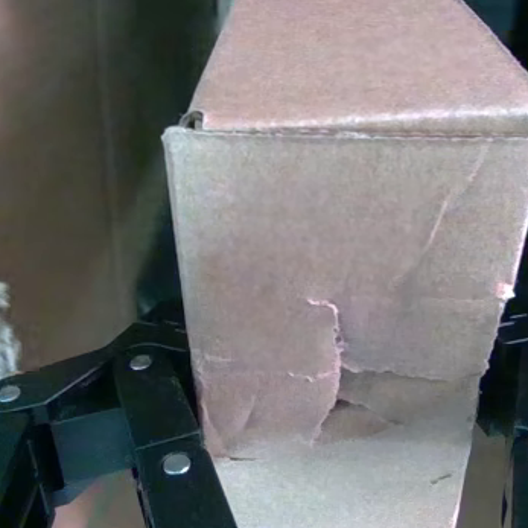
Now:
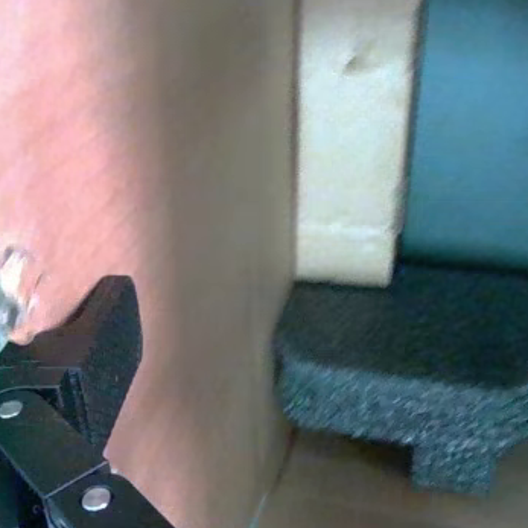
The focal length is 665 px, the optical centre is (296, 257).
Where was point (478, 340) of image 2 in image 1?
hidden
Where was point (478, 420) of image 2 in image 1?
hidden
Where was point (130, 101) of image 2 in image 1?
[24, 109]
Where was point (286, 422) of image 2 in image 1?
hidden
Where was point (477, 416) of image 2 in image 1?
hidden
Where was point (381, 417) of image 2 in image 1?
hidden
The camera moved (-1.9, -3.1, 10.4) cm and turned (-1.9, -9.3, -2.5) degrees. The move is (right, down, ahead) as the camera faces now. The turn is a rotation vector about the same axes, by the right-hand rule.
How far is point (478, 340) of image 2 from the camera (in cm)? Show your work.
In image 1: hidden, so can't triangulate
Depth by eye ~ 29.3 cm
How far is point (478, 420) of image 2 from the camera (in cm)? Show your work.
In image 1: hidden, so can't triangulate
Depth by eye ~ 27.9 cm
